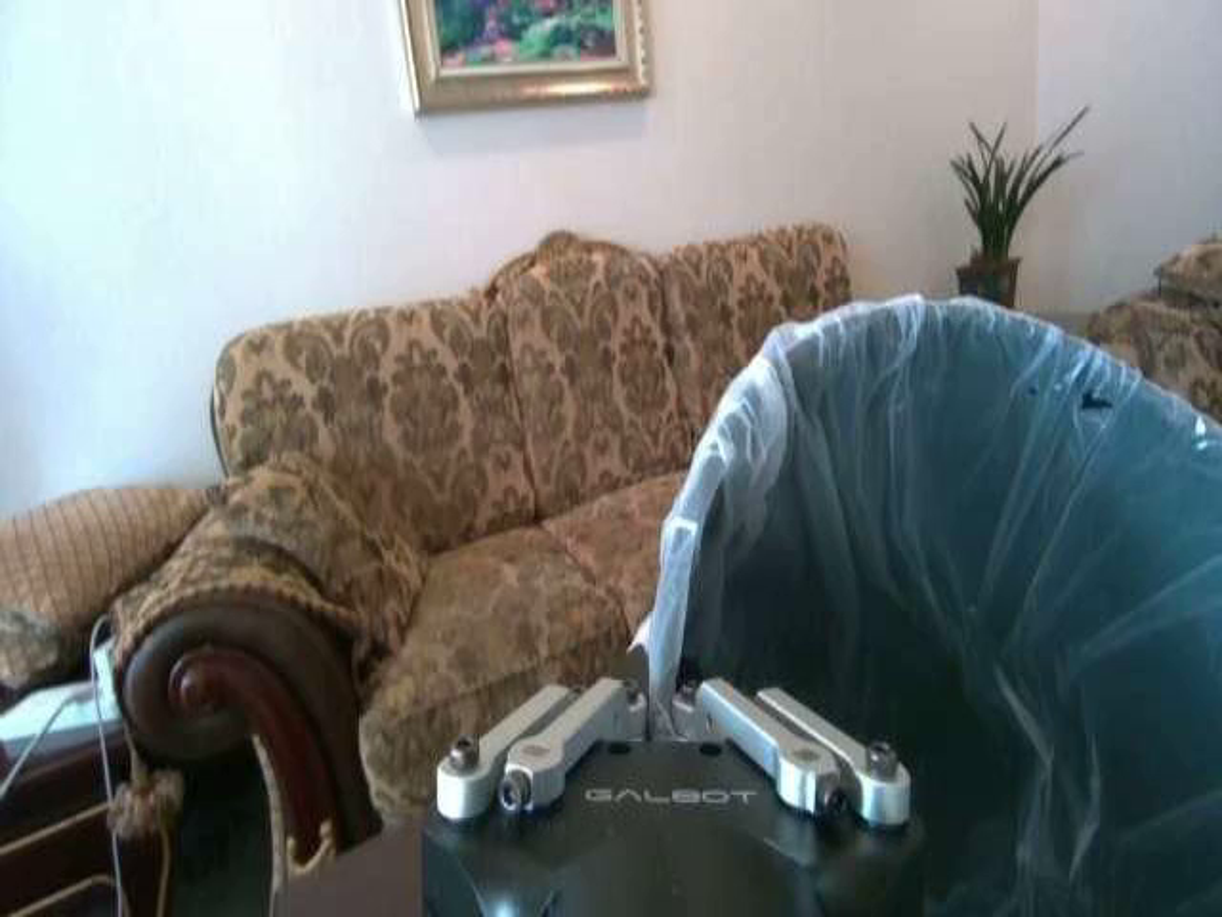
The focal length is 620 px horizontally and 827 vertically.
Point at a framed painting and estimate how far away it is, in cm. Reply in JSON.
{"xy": [478, 52], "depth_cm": 196.6}
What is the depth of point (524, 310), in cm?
185.2
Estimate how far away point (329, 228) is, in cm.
185.3
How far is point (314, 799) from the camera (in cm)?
110.5
